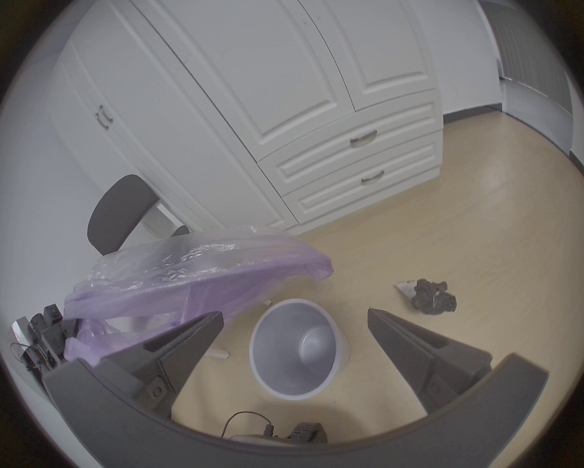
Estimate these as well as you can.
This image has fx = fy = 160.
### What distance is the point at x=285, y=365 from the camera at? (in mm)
Depth: 383mm.

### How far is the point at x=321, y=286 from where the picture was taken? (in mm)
About 613mm.

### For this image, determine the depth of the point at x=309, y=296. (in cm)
61.1cm, roughly.

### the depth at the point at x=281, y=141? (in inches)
It's roughly 19.8in from the lens.

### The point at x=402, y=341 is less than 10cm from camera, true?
Yes

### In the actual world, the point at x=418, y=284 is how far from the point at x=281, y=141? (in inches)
I'd say 23.8in.

